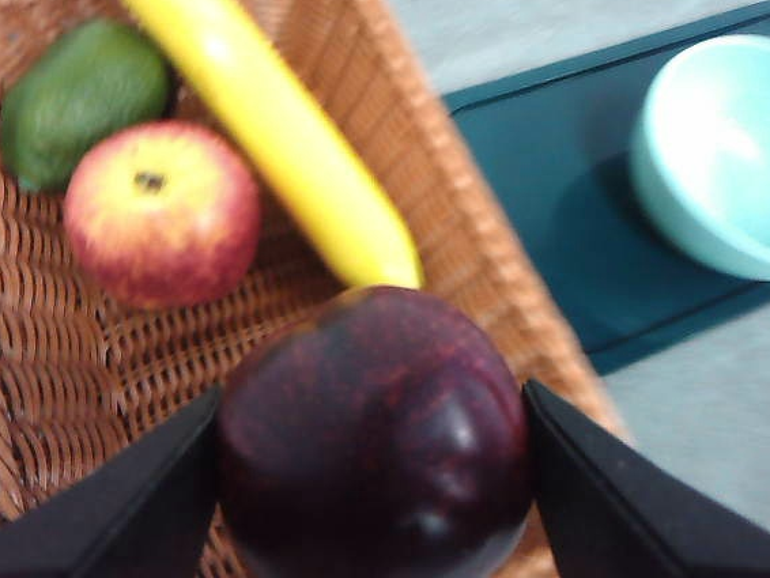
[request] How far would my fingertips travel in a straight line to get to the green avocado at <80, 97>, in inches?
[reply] 7.6 inches, roughly.
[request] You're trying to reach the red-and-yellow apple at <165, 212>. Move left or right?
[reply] Should be left.
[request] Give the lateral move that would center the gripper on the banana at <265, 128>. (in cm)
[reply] Roughly 4.8 centimetres to the left.
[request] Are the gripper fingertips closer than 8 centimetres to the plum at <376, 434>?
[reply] yes
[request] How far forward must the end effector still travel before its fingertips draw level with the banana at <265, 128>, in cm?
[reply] 15.5 centimetres or so.
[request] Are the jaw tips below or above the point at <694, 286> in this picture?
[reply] The jaw tips appear below the point at <694, 286> in the picture.
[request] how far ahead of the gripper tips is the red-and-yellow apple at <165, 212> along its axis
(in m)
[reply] About 0.100 metres along the axis.
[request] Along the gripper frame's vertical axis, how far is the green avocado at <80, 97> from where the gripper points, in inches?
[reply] The gripper should go 1.7 inches up.
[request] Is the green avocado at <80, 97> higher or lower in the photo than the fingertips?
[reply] In the photo, the green avocado at <80, 97> appears higher than the fingertips.
